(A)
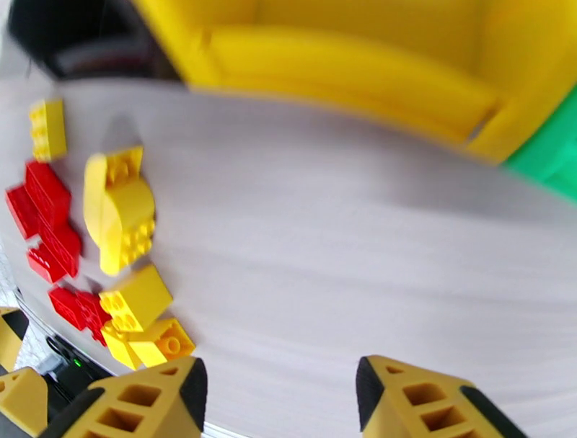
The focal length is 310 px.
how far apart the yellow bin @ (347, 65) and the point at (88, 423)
115 mm
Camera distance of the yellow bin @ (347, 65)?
Maybe 77 mm.
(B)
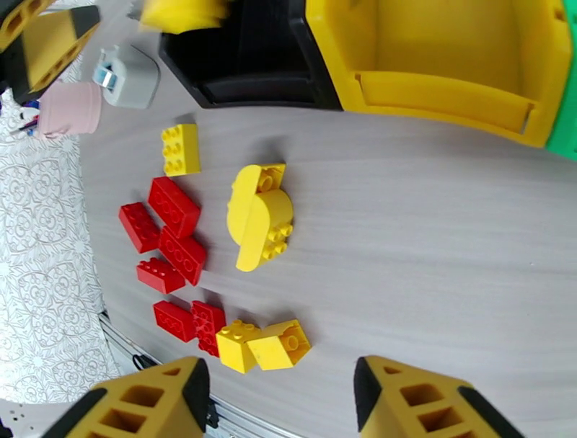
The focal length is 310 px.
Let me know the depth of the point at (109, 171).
Depth: 401 mm.
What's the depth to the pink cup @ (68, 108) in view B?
343 mm, roughly.
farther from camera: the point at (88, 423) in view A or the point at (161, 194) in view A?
That would be the point at (161, 194) in view A.
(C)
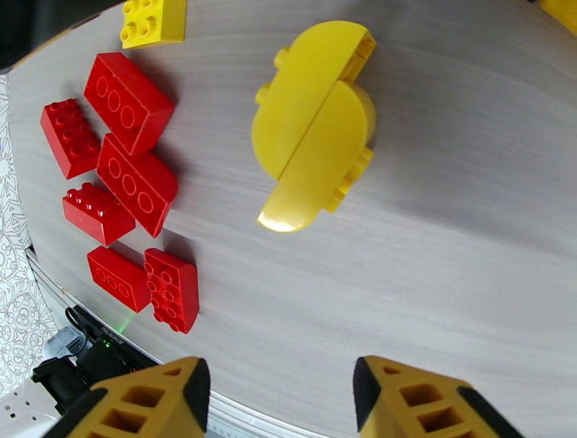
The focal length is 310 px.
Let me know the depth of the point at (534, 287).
Roughly 111 mm from the viewpoint.
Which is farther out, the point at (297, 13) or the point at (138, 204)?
The point at (138, 204) is farther.
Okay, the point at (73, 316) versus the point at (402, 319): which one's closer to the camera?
The point at (402, 319) is closest.
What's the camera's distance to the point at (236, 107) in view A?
That's 139 mm.
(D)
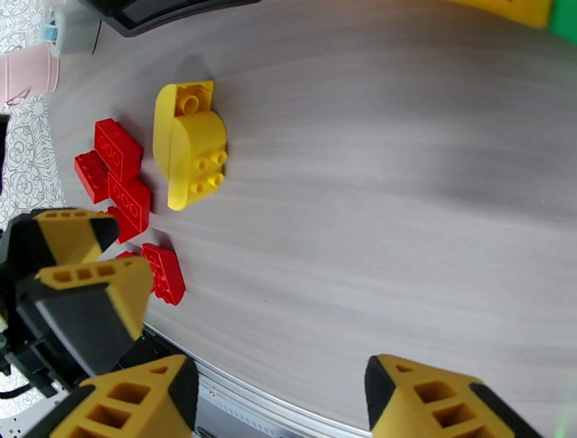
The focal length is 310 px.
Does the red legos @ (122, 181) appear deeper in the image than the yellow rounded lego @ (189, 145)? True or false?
true
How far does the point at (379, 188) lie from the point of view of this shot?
145 mm from the camera.
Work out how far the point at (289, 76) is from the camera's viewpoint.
Maybe 145 mm.
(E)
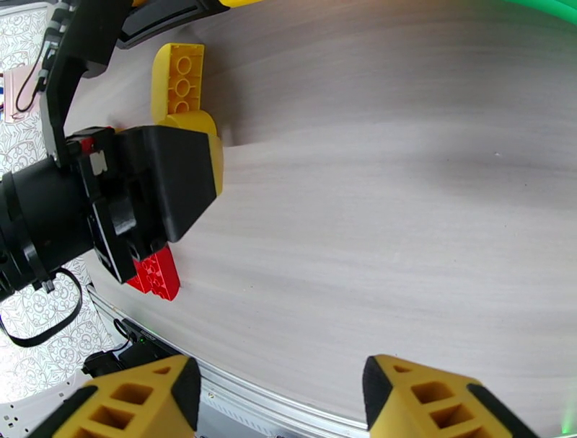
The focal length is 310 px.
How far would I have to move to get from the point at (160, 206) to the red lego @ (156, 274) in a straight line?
Roughly 177 mm.
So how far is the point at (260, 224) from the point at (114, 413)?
approx 165 mm
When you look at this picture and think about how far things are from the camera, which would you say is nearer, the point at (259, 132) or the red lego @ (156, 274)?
The point at (259, 132) is the nearer one.
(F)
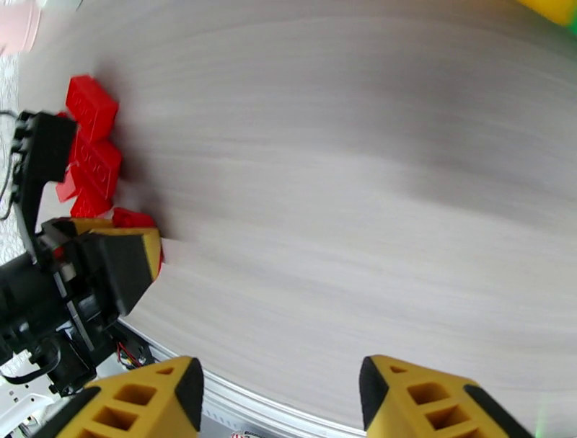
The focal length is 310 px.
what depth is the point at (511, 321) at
Approximately 131 mm.
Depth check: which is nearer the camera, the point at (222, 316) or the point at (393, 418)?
Pretty sure it's the point at (393, 418).
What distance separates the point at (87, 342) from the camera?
About 147 mm from the camera.
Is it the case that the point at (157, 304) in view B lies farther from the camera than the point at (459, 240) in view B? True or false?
true
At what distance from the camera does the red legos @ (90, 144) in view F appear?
Approximately 202 mm.
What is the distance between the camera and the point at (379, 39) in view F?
Maybe 114 mm.
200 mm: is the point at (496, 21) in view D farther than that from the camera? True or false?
false
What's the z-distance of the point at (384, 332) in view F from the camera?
It's 173 mm away.
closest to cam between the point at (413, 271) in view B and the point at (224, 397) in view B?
I'd say the point at (413, 271) in view B.
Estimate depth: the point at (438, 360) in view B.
The camera is 189 mm from the point at (438, 360) in view B.
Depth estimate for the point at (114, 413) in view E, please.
About 55 mm.
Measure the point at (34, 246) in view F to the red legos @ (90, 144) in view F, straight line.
It comes to 103 mm.
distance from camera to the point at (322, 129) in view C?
I'd estimate 96 mm.
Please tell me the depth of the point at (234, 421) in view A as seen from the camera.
About 261 mm.
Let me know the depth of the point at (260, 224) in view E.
It's roughly 210 mm from the lens.
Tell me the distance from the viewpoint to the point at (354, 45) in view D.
121 mm.
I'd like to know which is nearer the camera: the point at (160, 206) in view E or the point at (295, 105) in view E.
the point at (160, 206) in view E
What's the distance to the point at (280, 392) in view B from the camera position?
I'd say 289 mm.
